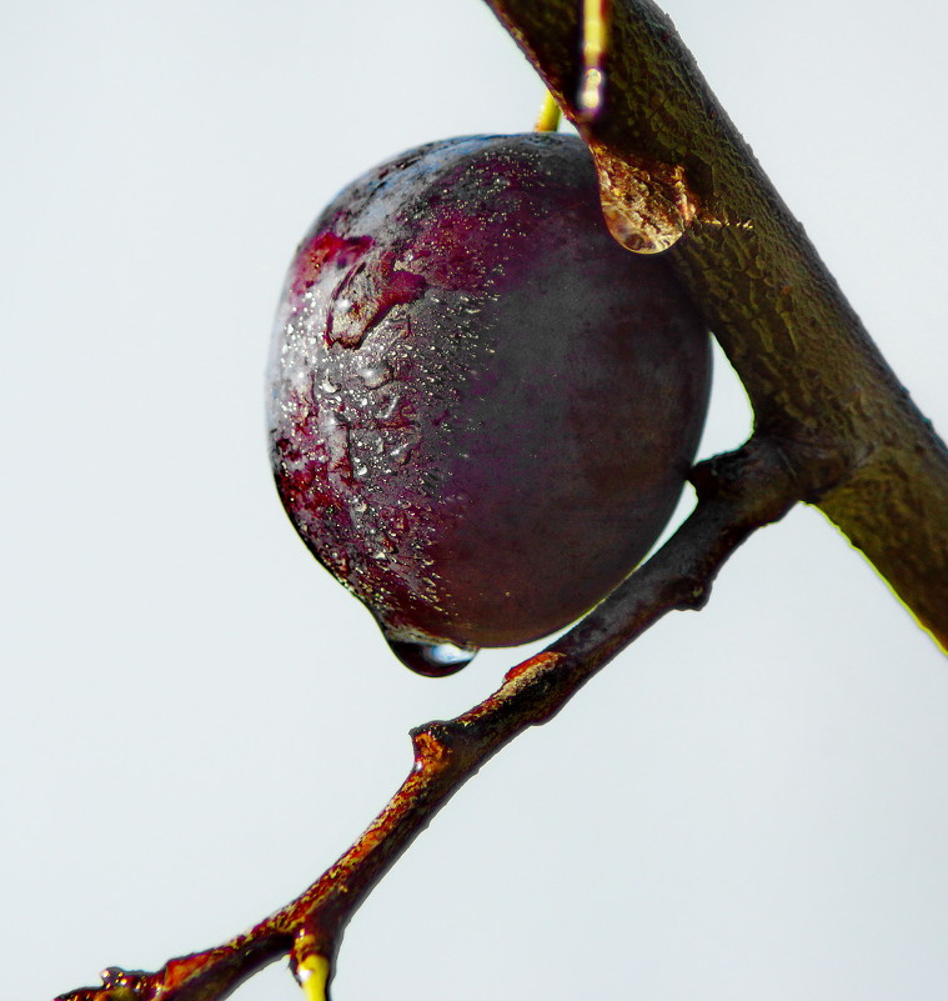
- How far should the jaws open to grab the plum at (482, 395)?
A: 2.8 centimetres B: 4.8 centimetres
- A
